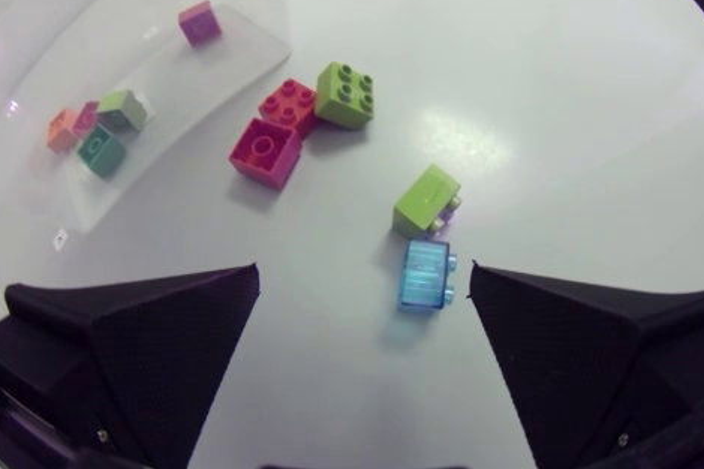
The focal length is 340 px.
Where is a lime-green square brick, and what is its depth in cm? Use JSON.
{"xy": [345, 86], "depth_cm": 19.3}
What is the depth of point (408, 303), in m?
0.144
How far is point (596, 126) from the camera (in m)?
0.213
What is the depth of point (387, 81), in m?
0.234
